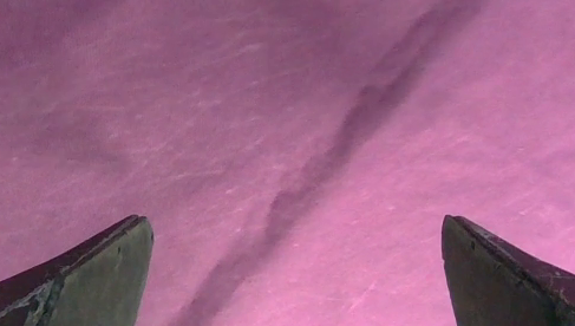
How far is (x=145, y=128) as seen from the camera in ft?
0.492

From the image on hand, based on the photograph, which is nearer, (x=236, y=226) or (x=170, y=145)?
(x=170, y=145)

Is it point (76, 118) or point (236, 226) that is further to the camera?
point (236, 226)

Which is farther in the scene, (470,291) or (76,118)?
(76,118)

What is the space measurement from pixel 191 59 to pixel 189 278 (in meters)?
0.098

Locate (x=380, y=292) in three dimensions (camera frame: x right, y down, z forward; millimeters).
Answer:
(43, 60, 238)

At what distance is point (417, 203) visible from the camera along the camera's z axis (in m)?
0.200

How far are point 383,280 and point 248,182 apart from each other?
9.5cm

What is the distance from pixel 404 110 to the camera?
16.6 centimetres

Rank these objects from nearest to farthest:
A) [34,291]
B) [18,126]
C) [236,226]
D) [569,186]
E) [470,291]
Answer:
[34,291]
[470,291]
[18,126]
[236,226]
[569,186]

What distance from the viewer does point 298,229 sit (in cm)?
19.6

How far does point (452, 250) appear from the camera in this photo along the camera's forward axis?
13.2 centimetres

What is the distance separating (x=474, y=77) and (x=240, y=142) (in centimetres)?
7.8

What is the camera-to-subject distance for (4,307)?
0.079m

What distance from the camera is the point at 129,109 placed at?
14.5 centimetres

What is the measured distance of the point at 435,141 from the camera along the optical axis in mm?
179

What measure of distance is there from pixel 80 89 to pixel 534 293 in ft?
0.387

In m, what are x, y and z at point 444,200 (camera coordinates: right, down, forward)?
(0.062, 0.015, 0.202)

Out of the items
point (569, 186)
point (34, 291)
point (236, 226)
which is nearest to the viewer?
point (34, 291)

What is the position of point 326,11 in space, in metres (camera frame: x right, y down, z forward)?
(0.010, -0.041, 0.136)

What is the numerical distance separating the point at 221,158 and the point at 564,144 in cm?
13.2

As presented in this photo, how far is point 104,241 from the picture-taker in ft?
0.378

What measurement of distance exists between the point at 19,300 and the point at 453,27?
128 mm
